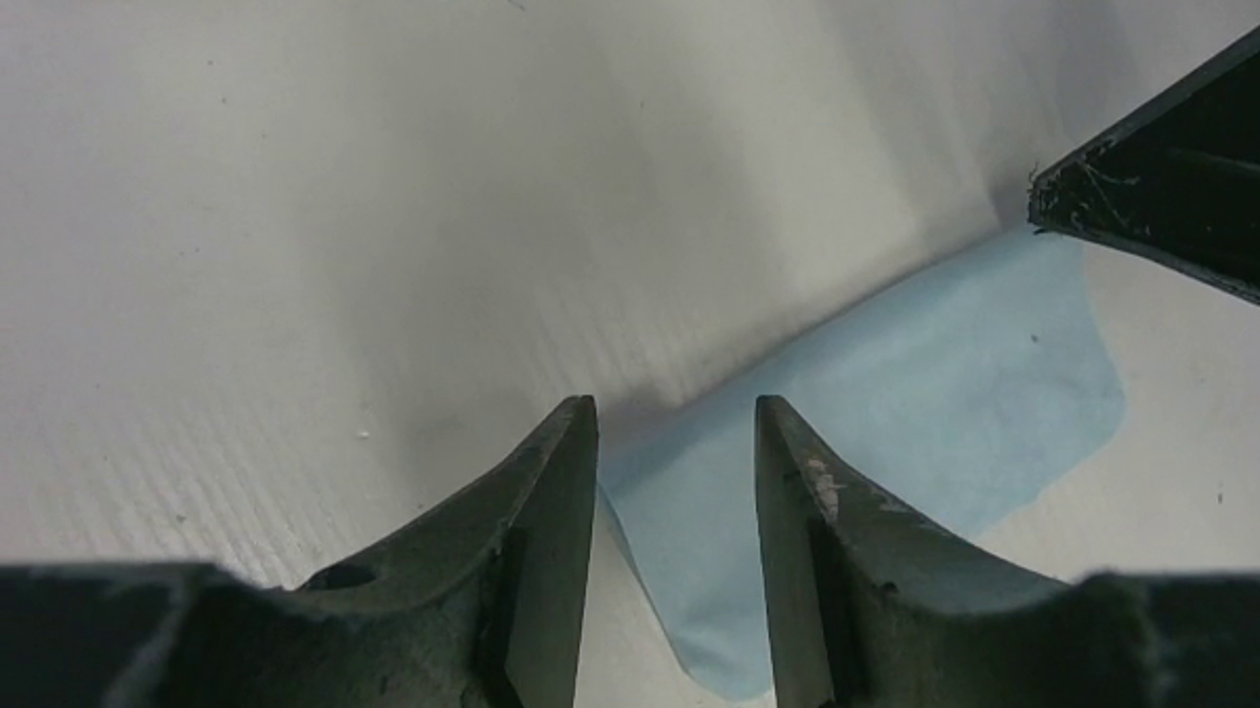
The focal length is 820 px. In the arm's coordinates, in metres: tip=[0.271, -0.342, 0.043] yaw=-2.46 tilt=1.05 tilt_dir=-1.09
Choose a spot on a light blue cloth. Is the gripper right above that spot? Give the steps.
Light blue cloth: at (962, 385)
Where the gripper would land: (627, 416)
Gap right in the image: about 0.086 m
Gap up in the image: about 0.008 m
Image right, in the arm's axes = (cos(yaw), sin(yaw)) = (cos(-2.46), sin(-2.46)) = (-0.777, -0.630)
Image up, in the arm's axes = (-sin(yaw), cos(yaw)) = (0.630, -0.777)
Move = gap right * image right + gap up * image up = 0.086 * (-0.777, -0.630) + 0.008 * (0.630, -0.777) = (-0.062, -0.060) m
New position = tip + move = (0.271, -0.342) + (-0.062, -0.060) = (0.209, -0.402) m
Length of the move = sqrt((-0.062)^2 + (-0.060)^2) = 0.086 m
Lined up (within 0.02 m)? 0.086 >= 0.02, so no
